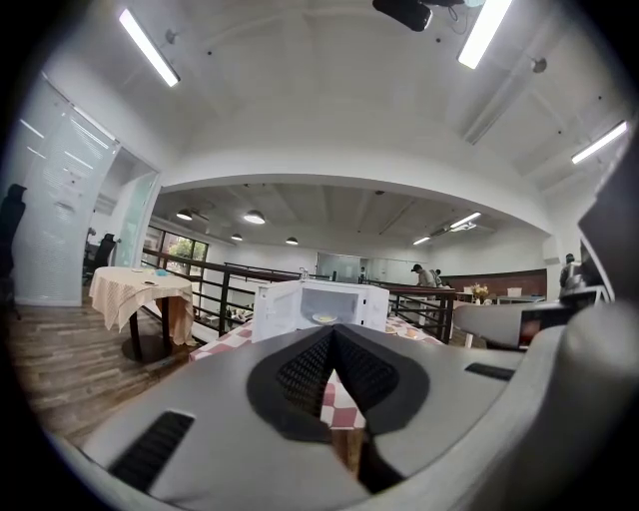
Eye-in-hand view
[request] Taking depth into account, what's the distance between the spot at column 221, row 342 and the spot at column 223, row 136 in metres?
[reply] My estimate is 2.92 m.
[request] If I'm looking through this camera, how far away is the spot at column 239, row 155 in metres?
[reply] The camera is 1.74 m from the spot at column 239, row 155.
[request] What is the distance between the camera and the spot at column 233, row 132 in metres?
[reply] 1.78 m from the camera.
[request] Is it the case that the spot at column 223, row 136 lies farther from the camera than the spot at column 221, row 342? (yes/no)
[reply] Yes
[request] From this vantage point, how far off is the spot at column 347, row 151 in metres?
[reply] The depth is 1.60 m.
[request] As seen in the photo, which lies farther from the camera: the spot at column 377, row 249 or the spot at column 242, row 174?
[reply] The farther one is the spot at column 377, row 249.
